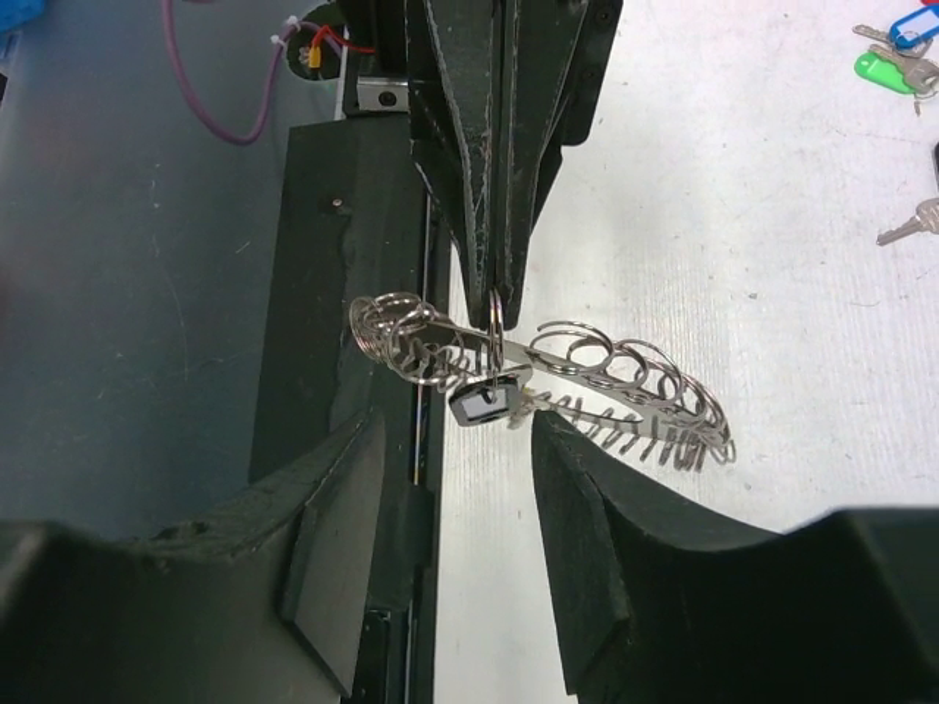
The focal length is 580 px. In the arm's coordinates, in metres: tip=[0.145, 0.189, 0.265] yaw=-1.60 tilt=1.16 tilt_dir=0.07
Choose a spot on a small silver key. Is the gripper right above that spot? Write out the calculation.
Small silver key: at (925, 220)
Going straight down, the gripper lands at: (543, 480)
Error right in the image ≈ 0.268 m
Error up in the image ≈ 0.171 m
Image right, in the arm's axes = (cos(yaw), sin(yaw)) = (cos(-1.60), sin(-1.60)) = (-0.029, -1.000)
Image up, in the arm's axes = (-sin(yaw), cos(yaw)) = (1.000, -0.029)
Move = error right × image right + error up × image up = 0.268 × (-0.029, -1.000) + 0.171 × (1.000, -0.029) = (0.163, -0.273) m
New position = tip + move = (0.145, 0.189) + (0.163, -0.273) = (0.308, -0.084) m
Distance to move = √(0.163² + (-0.273)²) = 0.318 m
Lined up (within 0.02 m)? 0.318 ≥ 0.02, so no
